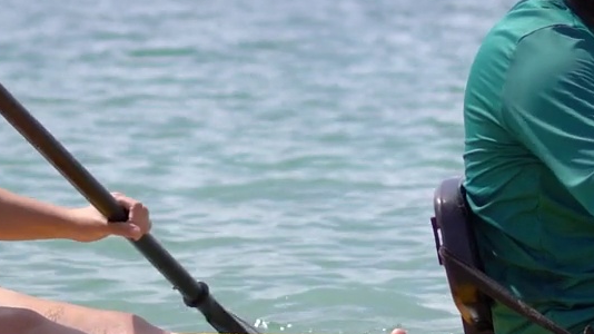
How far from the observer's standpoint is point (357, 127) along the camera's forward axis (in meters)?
11.0

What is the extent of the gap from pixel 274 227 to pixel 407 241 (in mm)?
691

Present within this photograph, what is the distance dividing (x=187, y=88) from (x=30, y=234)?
29.8 feet

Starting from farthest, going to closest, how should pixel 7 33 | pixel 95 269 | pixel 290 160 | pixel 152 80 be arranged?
pixel 7 33 > pixel 152 80 > pixel 290 160 > pixel 95 269

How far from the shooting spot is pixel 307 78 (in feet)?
46.1

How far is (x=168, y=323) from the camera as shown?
19.3ft

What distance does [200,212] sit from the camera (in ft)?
26.2

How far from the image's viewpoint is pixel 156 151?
984cm

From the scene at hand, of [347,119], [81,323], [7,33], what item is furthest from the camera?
[7,33]

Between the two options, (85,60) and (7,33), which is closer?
(85,60)

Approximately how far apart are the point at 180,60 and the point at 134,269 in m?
8.94

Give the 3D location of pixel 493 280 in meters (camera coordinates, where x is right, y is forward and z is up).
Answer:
(0.39, 3.22, -0.22)

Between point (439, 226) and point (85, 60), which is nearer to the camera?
point (439, 226)

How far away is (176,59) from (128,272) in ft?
29.8

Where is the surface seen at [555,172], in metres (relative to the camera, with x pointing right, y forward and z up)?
(0.48, 2.98, -0.01)

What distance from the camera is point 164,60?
15.5 m

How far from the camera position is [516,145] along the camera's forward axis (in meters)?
3.14

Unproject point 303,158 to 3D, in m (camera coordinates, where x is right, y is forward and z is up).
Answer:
(0.04, 9.61, 0.05)

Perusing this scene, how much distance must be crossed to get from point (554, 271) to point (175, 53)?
13.1 metres

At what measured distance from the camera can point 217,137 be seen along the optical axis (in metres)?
10.4

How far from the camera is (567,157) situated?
295cm

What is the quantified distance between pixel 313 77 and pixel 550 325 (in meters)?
11.0

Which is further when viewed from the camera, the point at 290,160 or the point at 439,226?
the point at 290,160
